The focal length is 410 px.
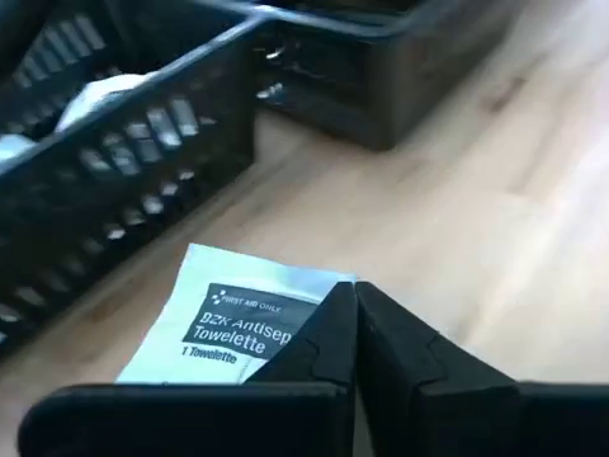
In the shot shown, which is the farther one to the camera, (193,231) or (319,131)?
(319,131)

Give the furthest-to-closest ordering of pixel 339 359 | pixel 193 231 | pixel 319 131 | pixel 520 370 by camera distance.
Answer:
pixel 319 131, pixel 193 231, pixel 520 370, pixel 339 359

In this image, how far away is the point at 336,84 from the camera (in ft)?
0.425

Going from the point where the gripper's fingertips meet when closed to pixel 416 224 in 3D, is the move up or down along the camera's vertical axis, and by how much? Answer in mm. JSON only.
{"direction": "up", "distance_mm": 21}

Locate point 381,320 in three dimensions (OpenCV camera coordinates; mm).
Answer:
(15, 18, 81)

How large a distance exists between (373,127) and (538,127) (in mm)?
62

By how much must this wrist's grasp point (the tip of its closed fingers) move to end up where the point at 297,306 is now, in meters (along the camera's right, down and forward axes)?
(-0.016, 0.002, 0.006)

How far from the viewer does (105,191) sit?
0.115m

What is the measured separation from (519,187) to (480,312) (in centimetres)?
4.9

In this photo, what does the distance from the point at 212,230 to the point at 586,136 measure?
0.134 metres

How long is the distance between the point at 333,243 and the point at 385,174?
3.5 centimetres

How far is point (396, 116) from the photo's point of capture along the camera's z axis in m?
0.133

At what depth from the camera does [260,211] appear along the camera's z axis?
14.5 centimetres

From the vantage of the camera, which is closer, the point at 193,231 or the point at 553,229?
the point at 553,229

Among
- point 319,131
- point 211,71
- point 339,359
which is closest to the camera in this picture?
point 339,359

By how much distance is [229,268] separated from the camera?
5.09 inches

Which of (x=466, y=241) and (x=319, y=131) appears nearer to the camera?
(x=466, y=241)

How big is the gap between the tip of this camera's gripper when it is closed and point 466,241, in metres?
0.039

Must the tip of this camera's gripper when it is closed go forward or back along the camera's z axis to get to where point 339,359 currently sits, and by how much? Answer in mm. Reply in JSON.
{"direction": "back", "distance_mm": 44}

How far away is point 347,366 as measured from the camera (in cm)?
6.3

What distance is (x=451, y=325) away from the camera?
10.3 cm

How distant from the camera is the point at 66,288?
0.412 ft

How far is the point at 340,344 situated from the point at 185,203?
91 millimetres

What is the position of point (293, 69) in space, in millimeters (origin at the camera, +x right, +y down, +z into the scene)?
(-3, -53, 138)

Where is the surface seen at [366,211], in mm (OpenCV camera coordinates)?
(20, -6, 135)

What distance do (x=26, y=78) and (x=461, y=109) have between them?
17.9 cm

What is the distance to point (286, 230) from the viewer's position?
13.7 centimetres
